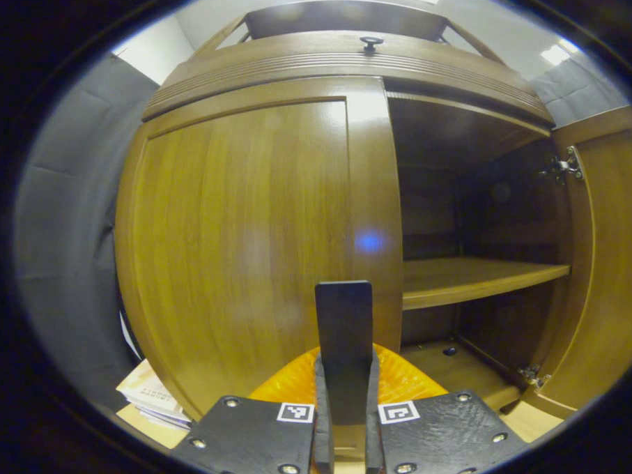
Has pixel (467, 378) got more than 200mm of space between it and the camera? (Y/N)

Y.

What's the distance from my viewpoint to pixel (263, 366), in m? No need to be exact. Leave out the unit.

0.16

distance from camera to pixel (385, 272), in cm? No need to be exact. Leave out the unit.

15

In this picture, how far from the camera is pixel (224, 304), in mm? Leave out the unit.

163

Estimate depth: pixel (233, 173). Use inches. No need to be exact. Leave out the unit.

7

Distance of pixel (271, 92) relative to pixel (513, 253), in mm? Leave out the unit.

448

